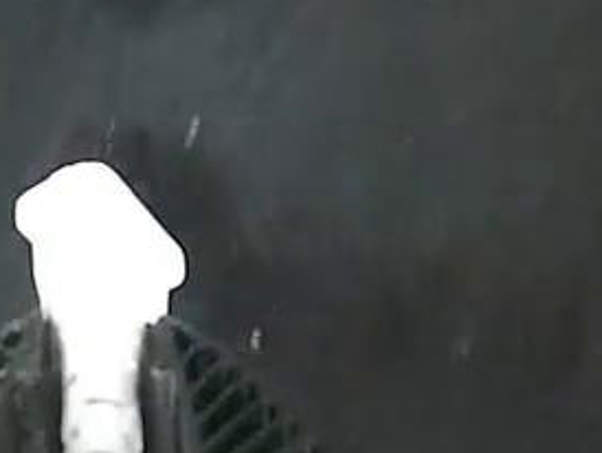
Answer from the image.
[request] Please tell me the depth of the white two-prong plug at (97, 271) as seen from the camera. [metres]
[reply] The camera is 0.123 metres from the white two-prong plug at (97, 271).
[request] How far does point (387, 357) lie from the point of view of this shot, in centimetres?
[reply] Approximately 17.4 centimetres.
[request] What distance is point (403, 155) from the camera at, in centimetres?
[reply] That's 16.3 centimetres.
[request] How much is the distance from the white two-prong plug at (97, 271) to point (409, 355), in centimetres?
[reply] It comes to 6.9 centimetres.
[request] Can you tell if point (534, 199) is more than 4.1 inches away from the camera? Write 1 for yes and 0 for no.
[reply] 1
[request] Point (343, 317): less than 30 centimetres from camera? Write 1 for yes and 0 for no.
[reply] 1
